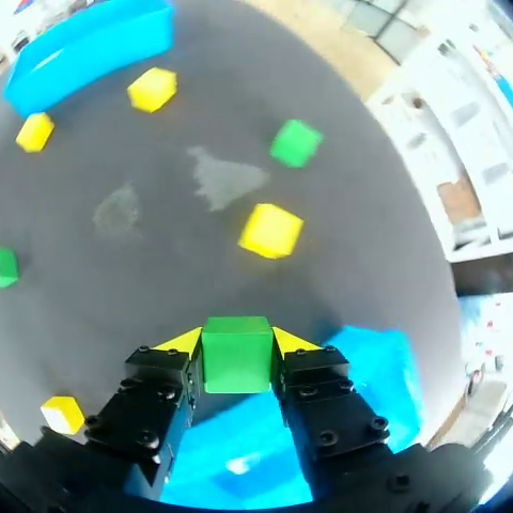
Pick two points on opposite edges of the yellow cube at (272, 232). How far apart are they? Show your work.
Actual span ≈ 3.8 cm
Edge pixels: (248, 222), (295, 242)
Apparent span = √((295 − 248)² + (242 − 222)²) = 51 px
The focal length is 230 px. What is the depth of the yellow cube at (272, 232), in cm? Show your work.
Depth = focal length × actual span ÷ apparent span = 230 × 3.8 ÷ 51 = 17.1 cm
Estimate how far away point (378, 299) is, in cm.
19.9
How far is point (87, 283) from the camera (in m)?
0.16
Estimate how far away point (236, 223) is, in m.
0.19
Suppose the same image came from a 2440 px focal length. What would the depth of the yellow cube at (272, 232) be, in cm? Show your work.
Depth = focal length × actual span ÷ apparent span = 2440 × 3.8 ÷ 51 = 181.8 cm
